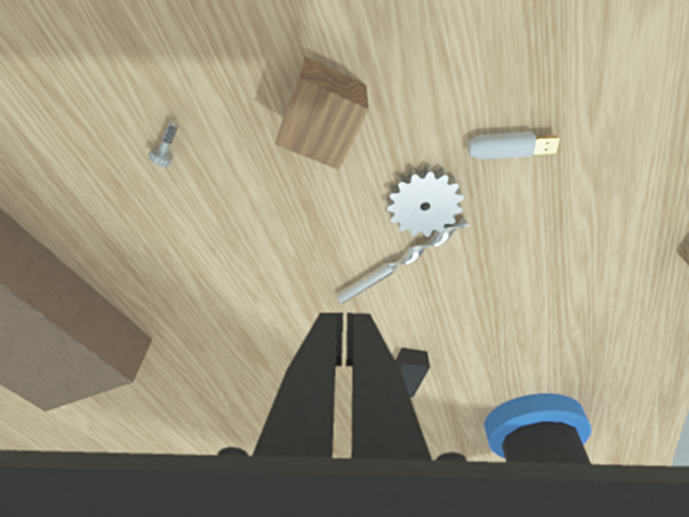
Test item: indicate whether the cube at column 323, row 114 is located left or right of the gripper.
left
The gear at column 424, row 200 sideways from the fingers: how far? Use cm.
4.3 centimeters right
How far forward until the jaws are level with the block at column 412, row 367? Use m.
~0.122 meters
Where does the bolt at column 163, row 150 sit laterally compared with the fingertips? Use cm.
9.8 centimeters left
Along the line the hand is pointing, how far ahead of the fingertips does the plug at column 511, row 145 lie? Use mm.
~130 millimeters
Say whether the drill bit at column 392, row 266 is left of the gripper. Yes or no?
no
